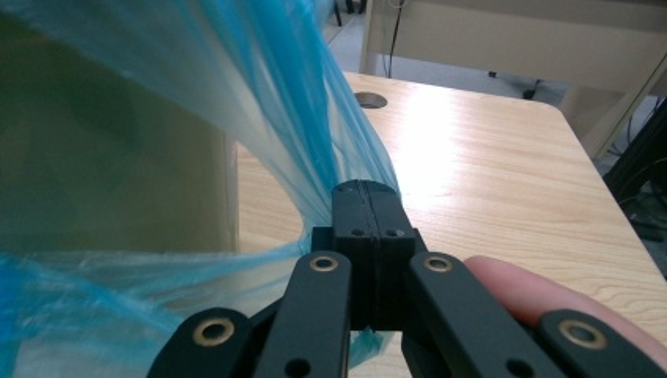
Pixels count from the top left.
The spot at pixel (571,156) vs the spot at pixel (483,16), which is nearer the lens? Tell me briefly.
That's the spot at pixel (571,156).
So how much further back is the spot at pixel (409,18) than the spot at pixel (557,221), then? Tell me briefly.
Estimated 115.7 centimetres.
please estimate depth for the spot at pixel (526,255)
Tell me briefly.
Approximately 25.2 centimetres.
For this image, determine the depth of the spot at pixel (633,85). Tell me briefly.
141.8 centimetres.
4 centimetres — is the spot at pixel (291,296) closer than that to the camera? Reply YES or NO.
NO.
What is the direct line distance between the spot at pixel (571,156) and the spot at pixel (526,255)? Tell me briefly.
Looks like 18.0 centimetres.
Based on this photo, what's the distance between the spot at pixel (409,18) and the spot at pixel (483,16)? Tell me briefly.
Approximately 29.4 centimetres.
